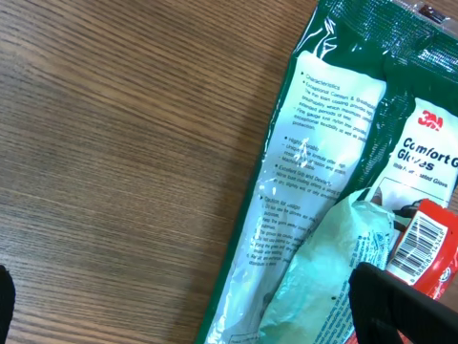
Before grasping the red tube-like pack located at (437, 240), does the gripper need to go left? no
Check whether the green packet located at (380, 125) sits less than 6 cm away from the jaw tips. no
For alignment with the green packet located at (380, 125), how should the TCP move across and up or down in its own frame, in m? Go 0.105 m to the right and 0.022 m up.
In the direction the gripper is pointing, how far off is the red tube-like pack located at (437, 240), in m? Close to 0.045 m.
